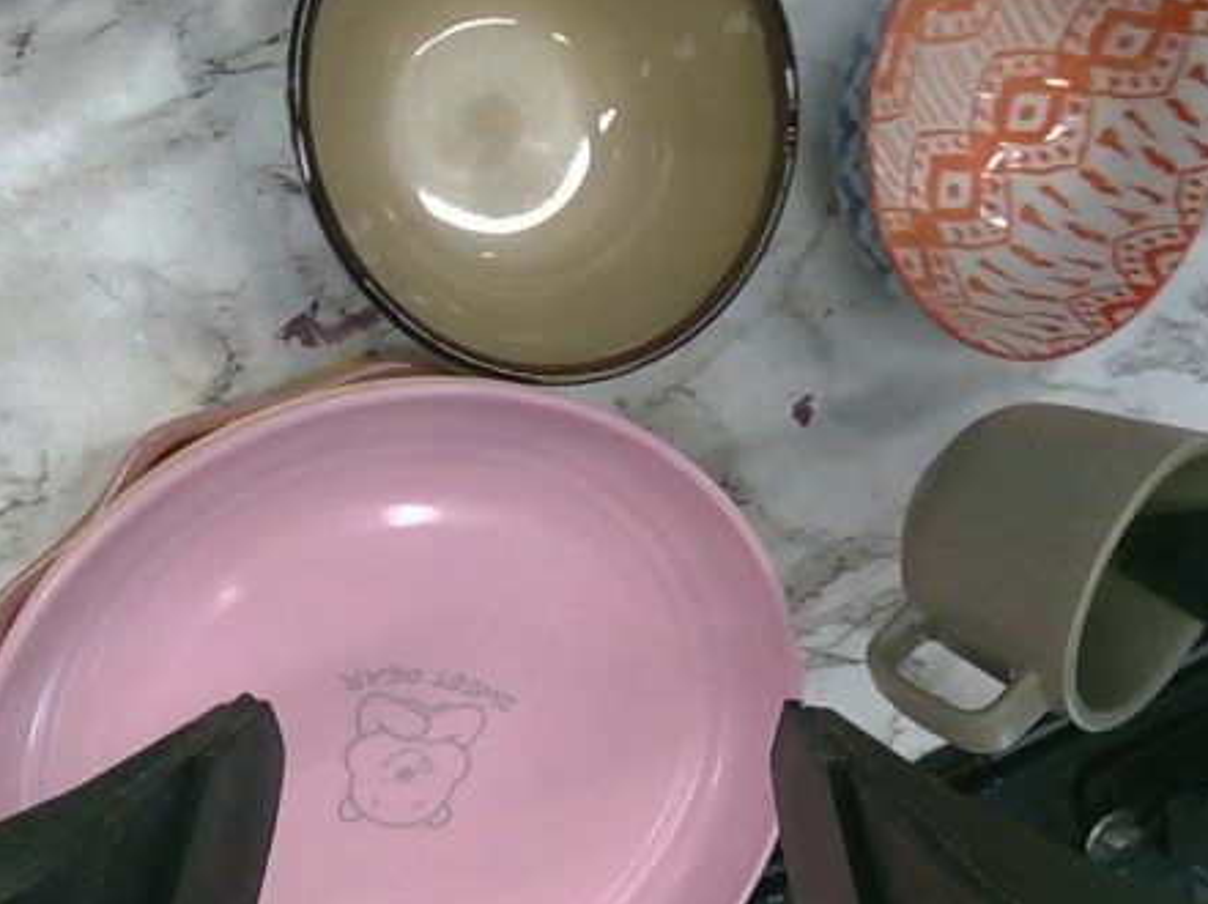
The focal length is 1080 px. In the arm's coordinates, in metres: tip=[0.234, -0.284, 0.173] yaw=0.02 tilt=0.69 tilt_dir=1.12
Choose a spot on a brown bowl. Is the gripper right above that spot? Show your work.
Brown bowl: at (543, 113)
Where the gripper would land: (376, 558)
Error right in the picture ≈ 0.054 m
Error up in the picture ≈ 0.103 m
Picture right, in the arm's axes = (cos(yaw), sin(yaw)) = (cos(0.02), sin(0.02)) = (1.000, 0.020)
Picture up, in the arm's axes = (-sin(yaw), cos(yaw)) = (-0.020, 1.000)
Move = error right × picture right + error up × picture up = 0.054 × (1.000, 0.020) + 0.103 × (-0.020, 1.000) = (0.052, 0.104) m
Target = tip + move = (0.234, -0.284) + (0.052, 0.104) = (0.286, -0.180) m
Length of the move = √(0.052² + 0.104²) = 0.116 m
Lined up (within 0.02 m)? 0.116 ≥ 0.02, so no
